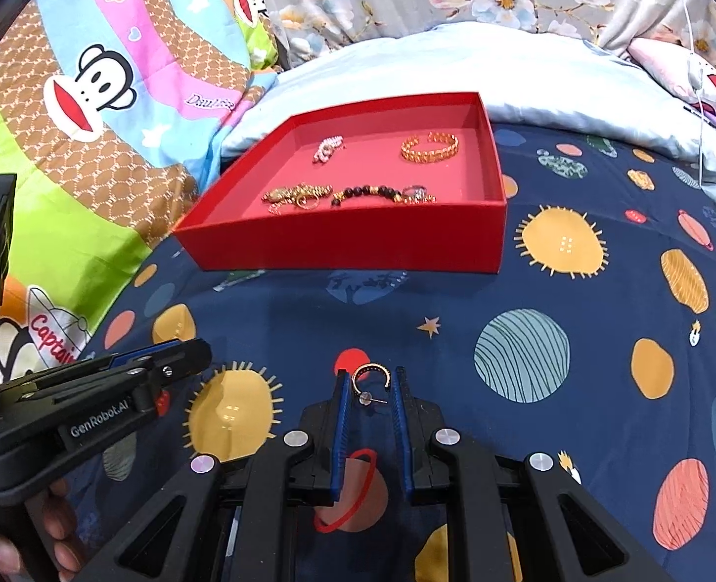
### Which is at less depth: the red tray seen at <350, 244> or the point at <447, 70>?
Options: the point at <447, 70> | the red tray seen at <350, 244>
the red tray seen at <350, 244>

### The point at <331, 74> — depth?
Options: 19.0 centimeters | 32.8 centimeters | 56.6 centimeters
56.6 centimeters

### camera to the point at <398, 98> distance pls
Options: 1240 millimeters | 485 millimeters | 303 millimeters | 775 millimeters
303 millimeters

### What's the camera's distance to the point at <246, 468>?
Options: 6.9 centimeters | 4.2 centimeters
6.9 centimeters

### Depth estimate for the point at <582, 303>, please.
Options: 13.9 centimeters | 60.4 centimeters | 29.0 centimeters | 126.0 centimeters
13.9 centimeters

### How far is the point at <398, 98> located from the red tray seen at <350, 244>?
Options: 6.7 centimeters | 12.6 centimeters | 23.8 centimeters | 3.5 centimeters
23.8 centimeters

